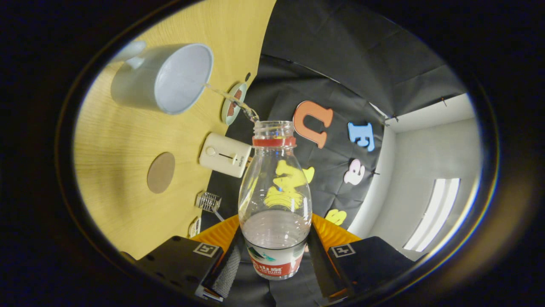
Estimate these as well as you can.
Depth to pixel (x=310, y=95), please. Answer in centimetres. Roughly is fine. Around 93 cm.
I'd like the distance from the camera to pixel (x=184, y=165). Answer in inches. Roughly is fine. Around 13 in.
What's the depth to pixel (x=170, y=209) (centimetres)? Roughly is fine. Around 27 cm.
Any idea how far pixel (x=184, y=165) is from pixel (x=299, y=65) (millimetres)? Around 1068 mm.
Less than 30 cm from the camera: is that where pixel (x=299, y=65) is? No.
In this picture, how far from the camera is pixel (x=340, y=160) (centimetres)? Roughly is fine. Around 107 cm.
